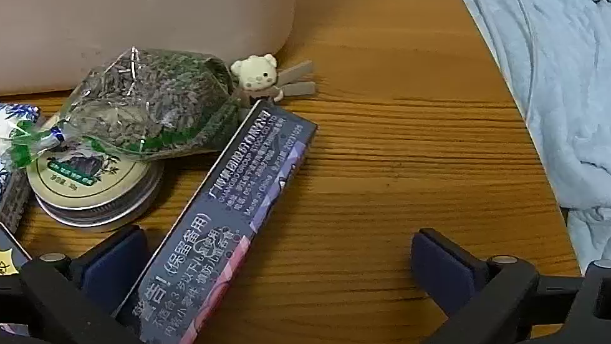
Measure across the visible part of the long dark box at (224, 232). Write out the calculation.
Real size ~ 2.4 cm
Edges: (185, 208), (249, 247)
Size in pixels = sqrt((249 - 185)**2 + (247 - 208)**2) = 75 px
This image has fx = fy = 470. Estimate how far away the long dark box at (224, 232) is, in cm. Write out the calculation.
Distance from the camera = focal length * real size / size in pixels = 470 * 2.4 / 75 = 15.0 cm
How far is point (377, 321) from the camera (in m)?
0.145
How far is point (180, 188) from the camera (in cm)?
17.4
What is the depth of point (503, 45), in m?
0.343
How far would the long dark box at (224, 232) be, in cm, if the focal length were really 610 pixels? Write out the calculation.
Distance from the camera = focal length * real size / size in pixels = 610 * 2.4 / 75 = 19.5 cm
